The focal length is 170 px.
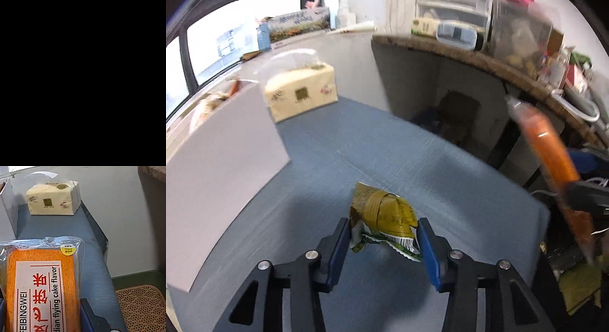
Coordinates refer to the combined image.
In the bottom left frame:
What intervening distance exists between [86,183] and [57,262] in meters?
0.497

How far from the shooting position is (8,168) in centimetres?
60.5

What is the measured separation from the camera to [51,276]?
0.122m

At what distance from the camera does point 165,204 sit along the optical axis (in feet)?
2.177

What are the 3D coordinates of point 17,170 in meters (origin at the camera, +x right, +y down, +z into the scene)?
(-0.208, -0.276, 0.494)

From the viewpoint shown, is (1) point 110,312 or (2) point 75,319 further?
(1) point 110,312

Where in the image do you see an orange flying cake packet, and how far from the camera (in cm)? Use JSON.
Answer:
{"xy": [41, 324], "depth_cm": 9.9}

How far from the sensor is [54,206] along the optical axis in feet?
1.416

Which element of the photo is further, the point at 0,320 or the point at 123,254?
the point at 123,254

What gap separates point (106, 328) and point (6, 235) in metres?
0.336

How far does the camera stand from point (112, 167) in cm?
54.4

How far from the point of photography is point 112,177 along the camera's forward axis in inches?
22.29

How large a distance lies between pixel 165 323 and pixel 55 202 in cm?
81.9

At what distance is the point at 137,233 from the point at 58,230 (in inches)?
18.43

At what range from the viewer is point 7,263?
0.122 m

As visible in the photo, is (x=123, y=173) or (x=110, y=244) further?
(x=110, y=244)

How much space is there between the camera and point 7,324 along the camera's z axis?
9.4 centimetres

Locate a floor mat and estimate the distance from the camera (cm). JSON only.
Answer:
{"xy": [144, 310], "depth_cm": 83.0}

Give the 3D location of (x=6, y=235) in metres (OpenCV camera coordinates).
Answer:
(-0.174, -0.034, 0.352)
